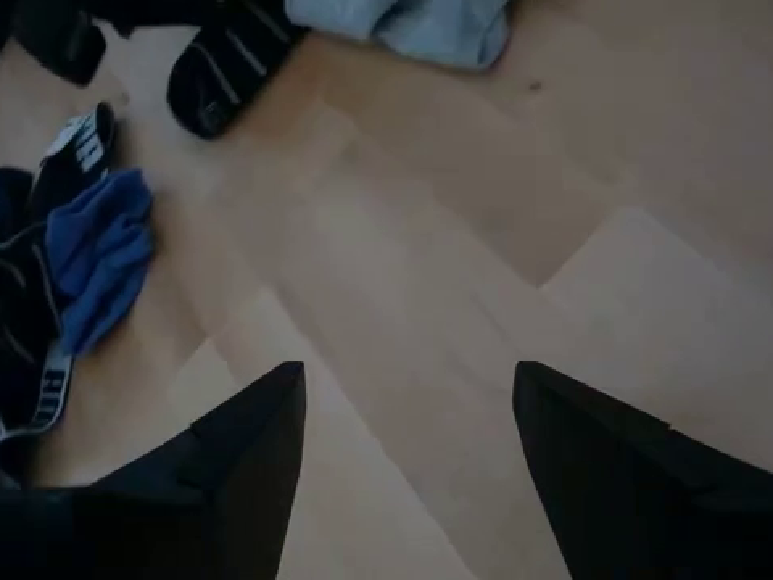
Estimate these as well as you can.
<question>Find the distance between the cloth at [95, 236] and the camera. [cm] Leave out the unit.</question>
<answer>29.6</answer>
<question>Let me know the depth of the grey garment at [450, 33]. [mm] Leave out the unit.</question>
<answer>222</answer>
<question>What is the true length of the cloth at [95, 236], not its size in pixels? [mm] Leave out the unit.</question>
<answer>90</answer>
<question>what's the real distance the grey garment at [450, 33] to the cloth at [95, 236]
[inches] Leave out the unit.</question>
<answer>8.6</answer>
